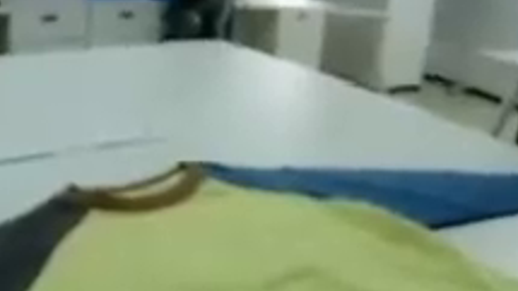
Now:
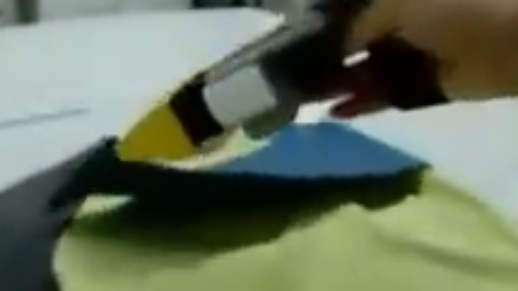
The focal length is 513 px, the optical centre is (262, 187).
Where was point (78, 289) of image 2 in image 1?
out of view
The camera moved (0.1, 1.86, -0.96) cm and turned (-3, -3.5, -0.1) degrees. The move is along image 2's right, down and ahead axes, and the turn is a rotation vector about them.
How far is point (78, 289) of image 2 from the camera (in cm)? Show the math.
Match in image 1: out of view, so can't triangulate
Depth by eye ≈ 25.7 cm
